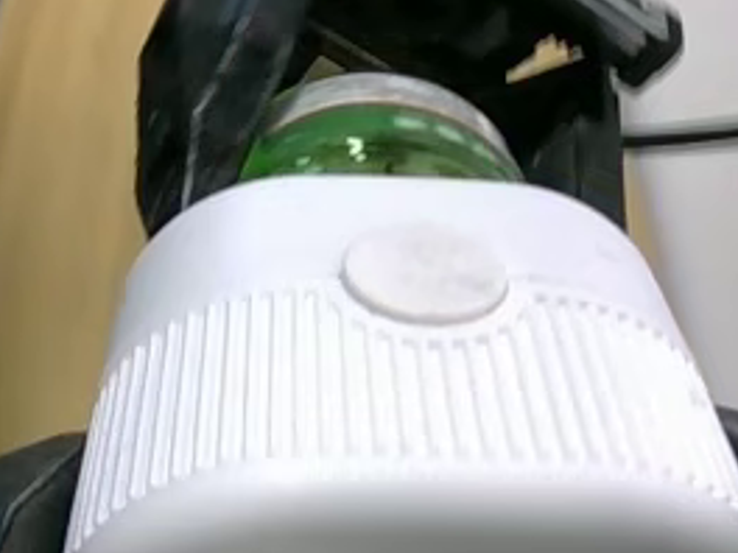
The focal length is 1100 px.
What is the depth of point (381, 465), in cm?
7.2
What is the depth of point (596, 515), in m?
0.072
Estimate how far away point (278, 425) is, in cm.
7.5
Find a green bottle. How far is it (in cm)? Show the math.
Pixel: (364, 121)
Edge pixels: (264, 127), (493, 127)
Size in pixels = 493 - 264 = 229 px
Physical size ≈ 2.8 cm
Distance from the camera = focal length * physical size / size in pixels = 1100 * 2.8 / 229 = 13.4 cm
